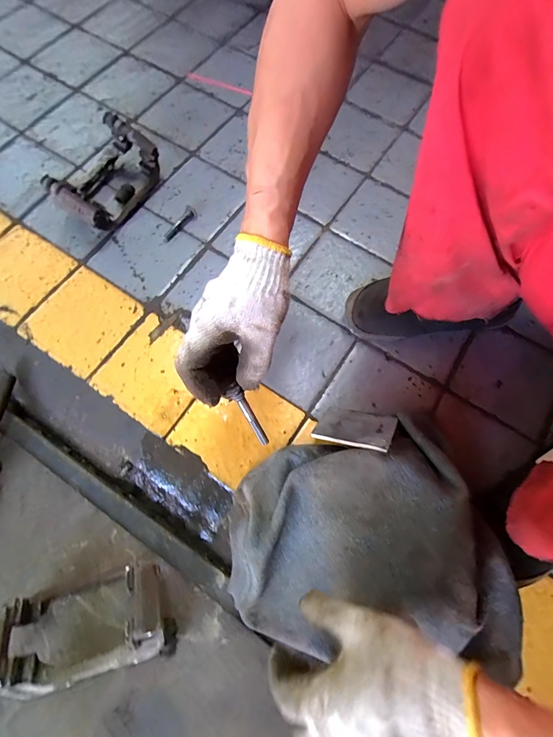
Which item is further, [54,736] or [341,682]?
[54,736]

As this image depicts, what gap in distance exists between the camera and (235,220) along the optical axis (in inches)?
24.63

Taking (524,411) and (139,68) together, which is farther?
(139,68)

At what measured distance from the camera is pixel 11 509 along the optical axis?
0.49 m

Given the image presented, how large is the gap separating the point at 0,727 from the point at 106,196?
0.79m

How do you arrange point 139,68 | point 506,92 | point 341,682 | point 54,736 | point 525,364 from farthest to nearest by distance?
point 139,68 > point 525,364 > point 54,736 > point 341,682 > point 506,92

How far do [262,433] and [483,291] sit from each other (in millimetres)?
326

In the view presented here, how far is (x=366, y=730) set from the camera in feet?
0.79

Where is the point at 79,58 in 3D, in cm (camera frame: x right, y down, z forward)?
(-42.9, -67.5, 74.3)

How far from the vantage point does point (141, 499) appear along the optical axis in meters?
0.53

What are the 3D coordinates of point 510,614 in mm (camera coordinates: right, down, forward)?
(247, 261, 362)

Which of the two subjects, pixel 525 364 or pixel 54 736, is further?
pixel 525 364

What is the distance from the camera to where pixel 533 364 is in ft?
1.79

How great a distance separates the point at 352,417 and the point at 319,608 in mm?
236

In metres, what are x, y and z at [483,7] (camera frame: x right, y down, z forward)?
(0.116, -0.203, 0.192)

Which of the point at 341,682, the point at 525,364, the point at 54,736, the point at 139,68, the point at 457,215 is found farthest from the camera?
the point at 139,68

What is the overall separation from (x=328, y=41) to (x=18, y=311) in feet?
1.87

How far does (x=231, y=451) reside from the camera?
0.49 metres

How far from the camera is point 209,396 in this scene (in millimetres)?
323

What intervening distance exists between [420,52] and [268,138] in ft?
2.45

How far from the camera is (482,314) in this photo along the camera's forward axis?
479mm

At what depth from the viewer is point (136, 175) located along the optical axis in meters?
0.65

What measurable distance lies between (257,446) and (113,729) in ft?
1.22
